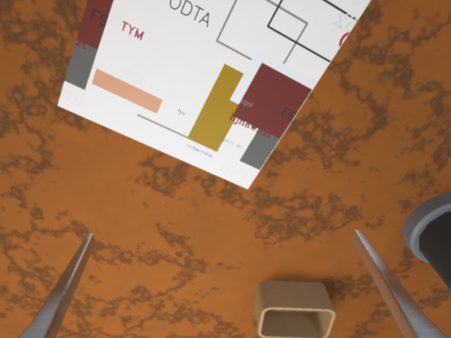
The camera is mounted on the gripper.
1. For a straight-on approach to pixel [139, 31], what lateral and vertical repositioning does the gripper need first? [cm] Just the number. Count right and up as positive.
-6.6, 4.1
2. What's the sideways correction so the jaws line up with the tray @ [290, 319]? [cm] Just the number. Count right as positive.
10.2
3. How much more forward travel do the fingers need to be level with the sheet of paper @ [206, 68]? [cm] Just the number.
21.0
